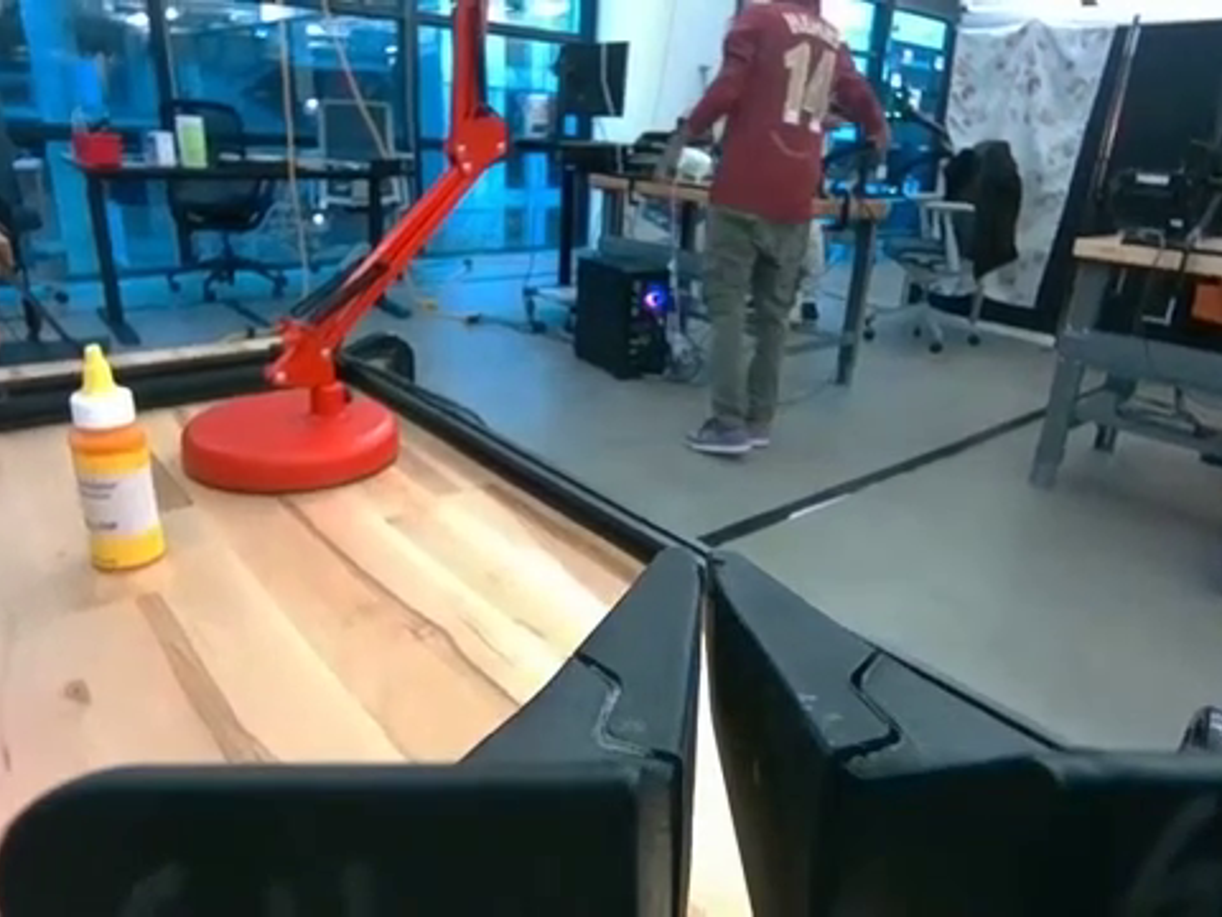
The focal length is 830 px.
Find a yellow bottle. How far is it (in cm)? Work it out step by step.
Position in the image: (113, 462)
Edges: (89, 345), (133, 567)
Span in the image = √((133 − 89)² + (567 − 345)²) = 226 px
True span ≈ 12.0 cm
Distance from the camera = focal length × true span ÷ span in the image = 830 × 12.0 ÷ 226 = 44.1 cm
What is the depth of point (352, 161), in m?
3.665
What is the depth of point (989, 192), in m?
3.607
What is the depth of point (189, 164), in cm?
322.5
